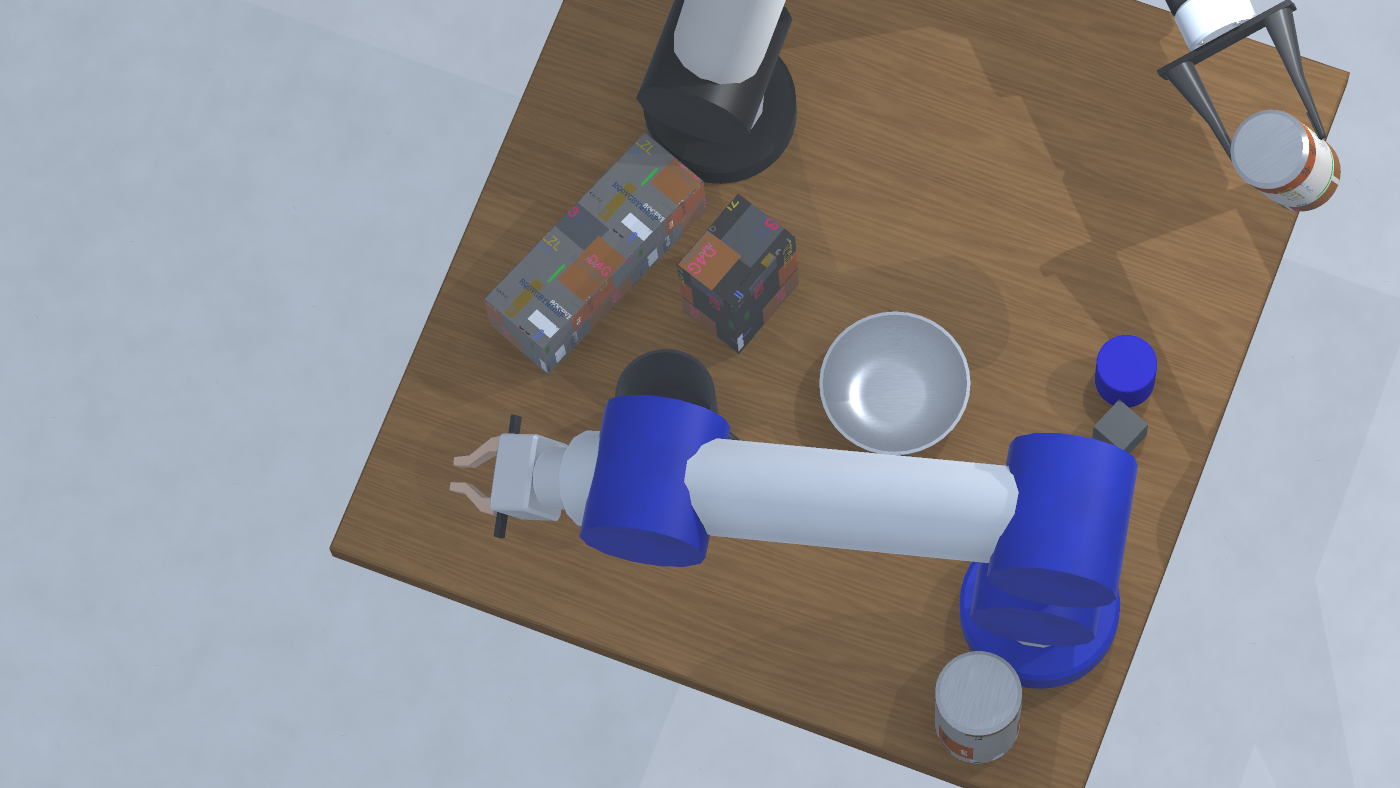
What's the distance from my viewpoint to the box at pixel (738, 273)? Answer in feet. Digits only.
13.5
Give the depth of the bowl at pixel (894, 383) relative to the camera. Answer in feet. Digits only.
13.8
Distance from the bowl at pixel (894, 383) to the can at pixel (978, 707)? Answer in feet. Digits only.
1.1
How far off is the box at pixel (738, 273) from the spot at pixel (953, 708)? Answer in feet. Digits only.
1.4
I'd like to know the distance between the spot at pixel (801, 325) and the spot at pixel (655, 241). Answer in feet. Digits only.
0.5
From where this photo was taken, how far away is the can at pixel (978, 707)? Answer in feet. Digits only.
13.1
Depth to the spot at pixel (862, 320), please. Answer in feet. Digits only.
13.7
